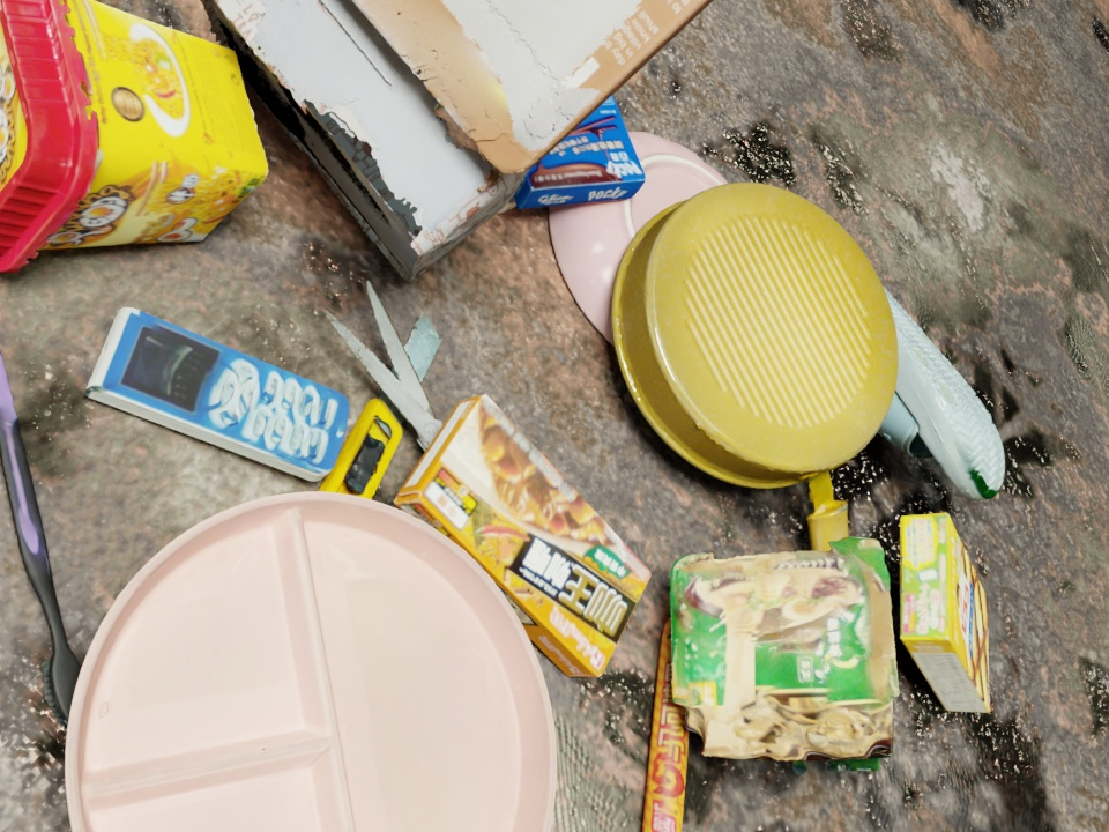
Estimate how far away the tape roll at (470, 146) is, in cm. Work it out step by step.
Edges: (438, 104), (472, 217)
Physical size ~ 7.7 cm
Apparent size = sqrt((472 - 438)**2 + (217 - 104)**2) = 118 px
Focal length ~ 1060 px
Distance = focal length * physical size / apparent size = 1060 * 7.7 / 118 = 69.2 cm
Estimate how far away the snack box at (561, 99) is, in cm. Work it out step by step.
Edges: (563, 0), (563, 205)
Physical size ~ 13.4 cm
Apparent size = 205 - 0 = 205 px
Distance = focal length * physical size / apparent size = 1060 * 13.4 / 205 = 69.3 cm
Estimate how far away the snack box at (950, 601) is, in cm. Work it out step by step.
Edges: (940, 512), (946, 710)
Physical size ~ 13.2 cm
Apparent size = sqrt((946 - 940)**2 + (710 - 512)**2) = 198 px
Distance = focal length * physical size / apparent size = 1060 * 13.2 / 198 = 70.7 cm
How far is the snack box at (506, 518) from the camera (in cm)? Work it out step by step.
Edges: (429, 443), (620, 635)
Physical size ~ 14.7 cm
Apparent size = sqrt((620 - 429)**2 + (635 - 443)**2) = 271 px
Distance = focal length * physical size / apparent size = 1060 * 14.7 / 271 = 57.5 cm
